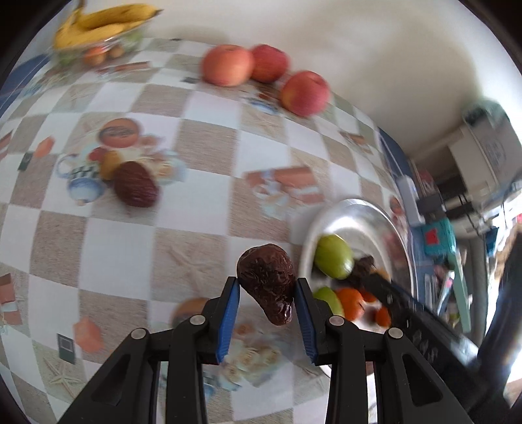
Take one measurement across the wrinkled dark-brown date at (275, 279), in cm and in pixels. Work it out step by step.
True size: about 3.1 cm
Edge pixels: (253, 298), (292, 266)
Size in pixels = sqrt((292 - 253)^2 + (298 - 266)^2) = 50 px
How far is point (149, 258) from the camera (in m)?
0.139
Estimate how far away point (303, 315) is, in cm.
8.7
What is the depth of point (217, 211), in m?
0.175
